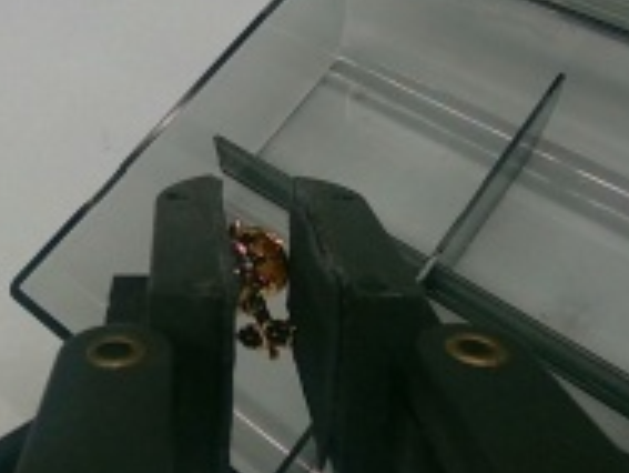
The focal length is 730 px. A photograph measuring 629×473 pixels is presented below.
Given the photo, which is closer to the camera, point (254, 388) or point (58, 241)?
point (58, 241)

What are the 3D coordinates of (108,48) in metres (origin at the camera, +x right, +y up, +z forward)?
(-0.066, 0.061, 0.224)

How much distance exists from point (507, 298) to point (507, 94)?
58 mm

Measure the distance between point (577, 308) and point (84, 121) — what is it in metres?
0.142

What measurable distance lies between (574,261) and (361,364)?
12.1cm

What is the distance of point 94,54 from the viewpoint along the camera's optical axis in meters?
0.223

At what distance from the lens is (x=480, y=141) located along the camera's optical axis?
0.656 ft

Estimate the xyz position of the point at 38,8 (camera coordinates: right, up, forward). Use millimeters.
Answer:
(-95, 79, 234)

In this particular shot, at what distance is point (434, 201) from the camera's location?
0.192 m

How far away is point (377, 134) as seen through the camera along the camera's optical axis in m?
0.202

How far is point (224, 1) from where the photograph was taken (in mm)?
230

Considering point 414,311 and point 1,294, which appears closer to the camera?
point 414,311

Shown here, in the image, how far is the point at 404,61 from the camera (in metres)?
0.211

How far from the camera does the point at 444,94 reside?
20.6 centimetres

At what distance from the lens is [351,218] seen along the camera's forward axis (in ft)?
0.300

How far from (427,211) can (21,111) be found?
4.97 inches

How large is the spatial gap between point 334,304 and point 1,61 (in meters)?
0.193

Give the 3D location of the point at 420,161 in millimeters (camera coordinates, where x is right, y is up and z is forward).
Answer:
(27, 20, 198)

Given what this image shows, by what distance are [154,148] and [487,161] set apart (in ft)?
0.295

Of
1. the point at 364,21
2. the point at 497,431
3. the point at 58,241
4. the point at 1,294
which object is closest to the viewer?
the point at 497,431

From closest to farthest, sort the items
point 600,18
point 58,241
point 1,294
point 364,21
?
point 58,241, point 600,18, point 1,294, point 364,21

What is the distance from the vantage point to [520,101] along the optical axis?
20.3 centimetres

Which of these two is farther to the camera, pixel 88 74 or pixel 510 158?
pixel 88 74
